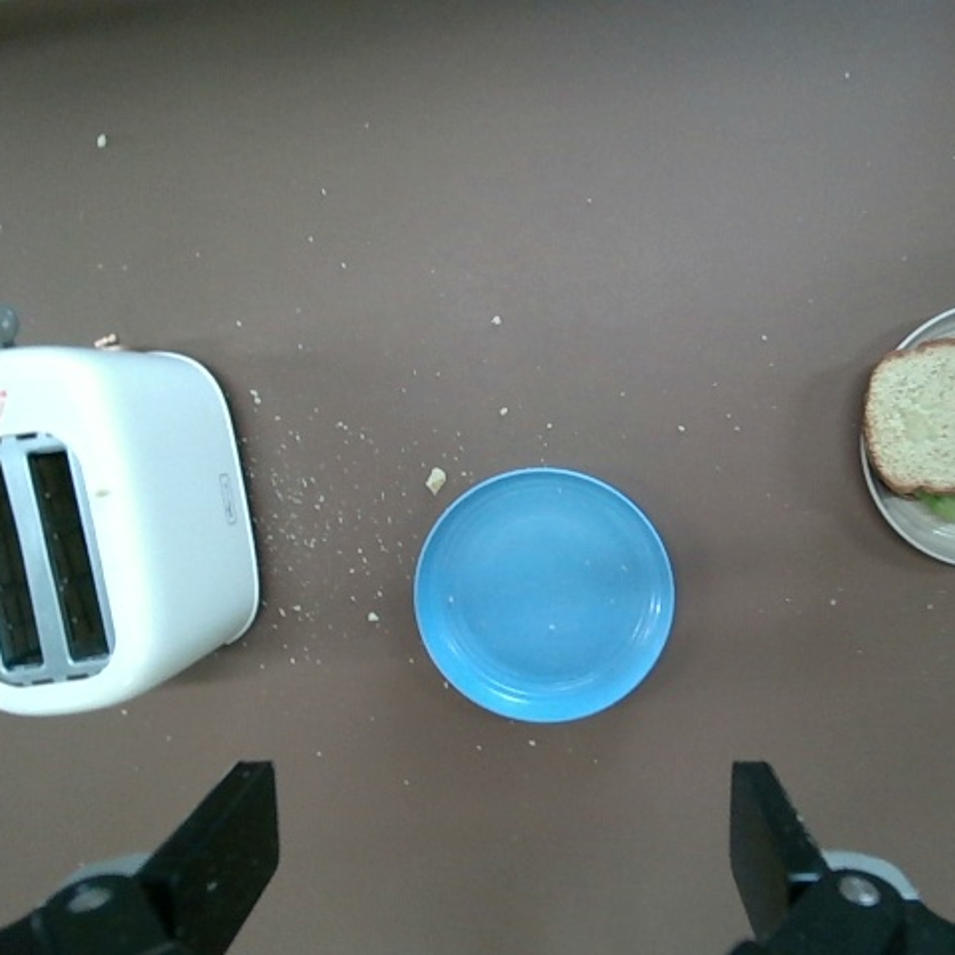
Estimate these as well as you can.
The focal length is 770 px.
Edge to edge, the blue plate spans 0.196 m.
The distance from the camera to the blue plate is 0.599 m.
